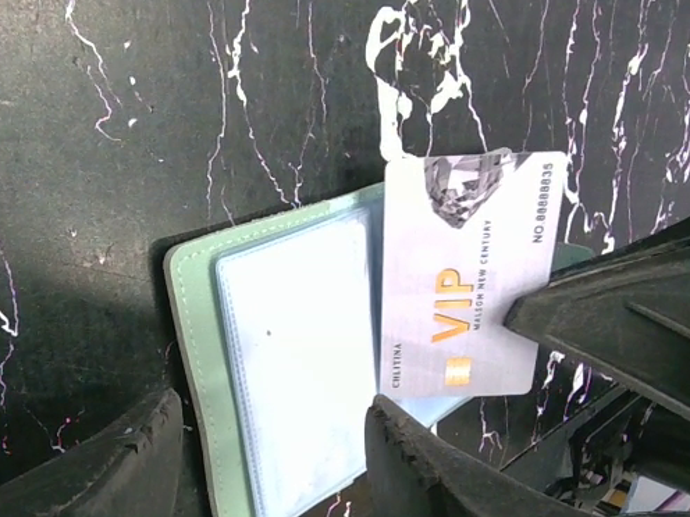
**Question:** What is the separation between the fingertips and the white VIP credit card? A rough figure will do.
**Answer:** 83 mm

